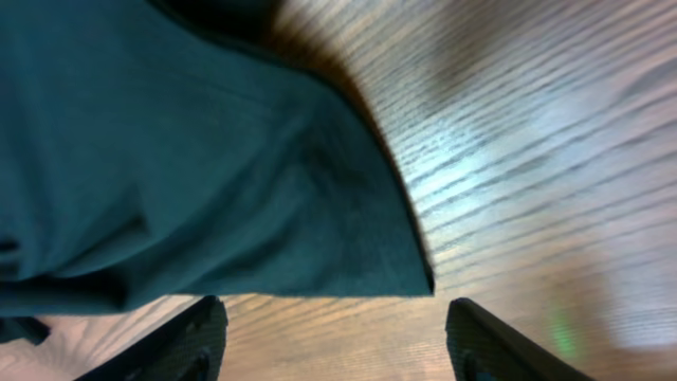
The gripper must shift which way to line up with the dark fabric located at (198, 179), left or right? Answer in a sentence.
To line up with the dark fabric located at (198, 179), the gripper must shift left.
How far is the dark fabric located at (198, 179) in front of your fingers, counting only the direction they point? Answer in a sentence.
Looking down the gripper's axis, the fingertips are behind the dark fabric located at (198, 179) by 7.3 centimeters.
